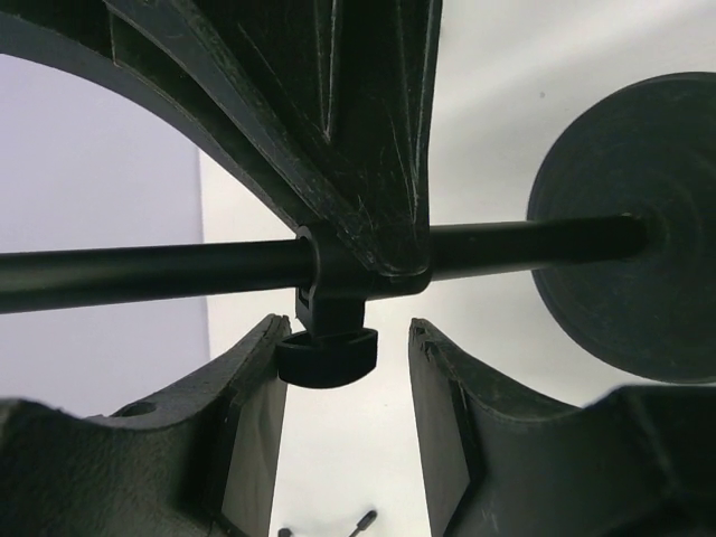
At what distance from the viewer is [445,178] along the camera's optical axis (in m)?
0.40

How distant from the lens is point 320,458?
1.698 ft

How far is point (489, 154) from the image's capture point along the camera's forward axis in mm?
367

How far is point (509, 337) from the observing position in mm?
357

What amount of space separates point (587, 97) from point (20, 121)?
0.65m

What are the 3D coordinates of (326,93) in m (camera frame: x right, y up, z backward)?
(-0.007, 0.037, -0.092)

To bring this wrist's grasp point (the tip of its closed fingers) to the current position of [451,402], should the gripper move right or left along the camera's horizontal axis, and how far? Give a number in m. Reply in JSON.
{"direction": "right", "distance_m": 0.021}

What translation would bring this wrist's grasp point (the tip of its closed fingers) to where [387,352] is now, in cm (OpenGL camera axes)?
(3.2, -6.5, -29.7)

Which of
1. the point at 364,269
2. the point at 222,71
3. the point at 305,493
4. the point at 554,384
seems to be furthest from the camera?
the point at 305,493

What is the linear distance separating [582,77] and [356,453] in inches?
16.19

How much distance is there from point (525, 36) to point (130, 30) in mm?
330

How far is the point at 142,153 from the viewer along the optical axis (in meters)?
0.67

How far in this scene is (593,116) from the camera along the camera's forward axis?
0.546 feet

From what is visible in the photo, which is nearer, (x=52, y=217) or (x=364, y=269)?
(x=364, y=269)

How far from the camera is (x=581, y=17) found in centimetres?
31.6

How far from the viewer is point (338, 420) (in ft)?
1.63

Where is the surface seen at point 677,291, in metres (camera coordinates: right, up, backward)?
(0.106, -0.007, -0.145)

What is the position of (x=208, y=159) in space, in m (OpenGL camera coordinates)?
(-0.240, 0.178, -0.700)

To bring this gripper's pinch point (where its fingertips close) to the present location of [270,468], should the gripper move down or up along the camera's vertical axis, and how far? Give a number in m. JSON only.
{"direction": "down", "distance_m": 0.031}

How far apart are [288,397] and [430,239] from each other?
0.50m

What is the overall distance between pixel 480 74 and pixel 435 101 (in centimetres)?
4.6

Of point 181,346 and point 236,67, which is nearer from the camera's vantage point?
point 236,67

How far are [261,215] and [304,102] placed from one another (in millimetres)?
523

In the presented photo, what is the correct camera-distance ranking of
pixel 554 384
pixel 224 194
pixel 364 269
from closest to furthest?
1. pixel 364 269
2. pixel 554 384
3. pixel 224 194

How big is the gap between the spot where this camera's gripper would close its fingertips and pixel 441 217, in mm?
271

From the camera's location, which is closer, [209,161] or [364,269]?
[364,269]

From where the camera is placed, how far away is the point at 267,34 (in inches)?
3.42
